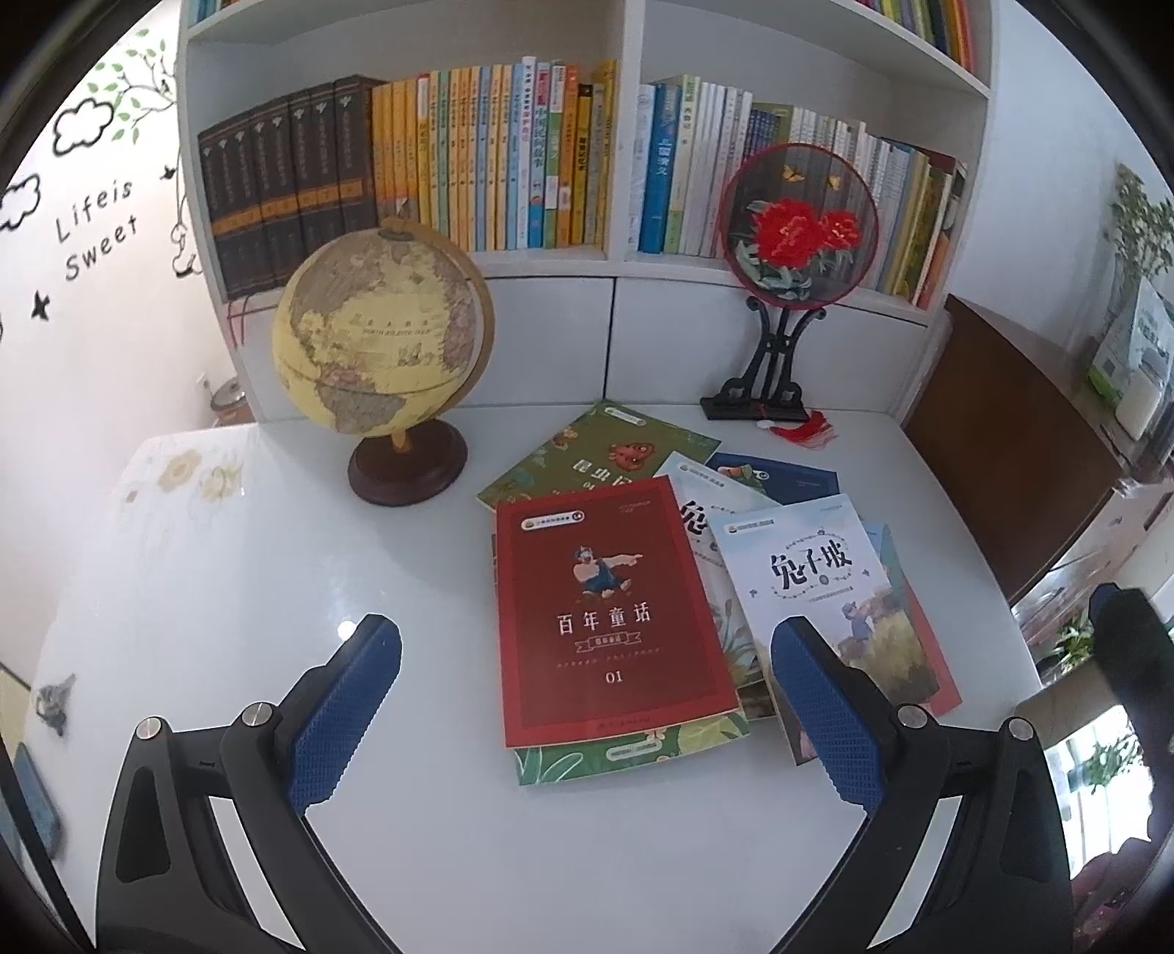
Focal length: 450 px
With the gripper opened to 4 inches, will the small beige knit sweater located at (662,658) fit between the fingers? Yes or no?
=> I don't see the small beige knit sweater anywhere in the frame.
